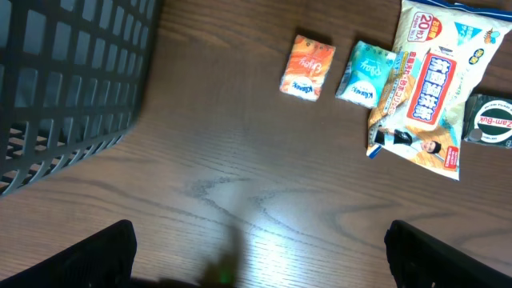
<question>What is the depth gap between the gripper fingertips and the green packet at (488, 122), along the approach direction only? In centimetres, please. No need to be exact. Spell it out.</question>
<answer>Twenty-five centimetres.</answer>
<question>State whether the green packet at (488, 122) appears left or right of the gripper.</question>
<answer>Right.</answer>
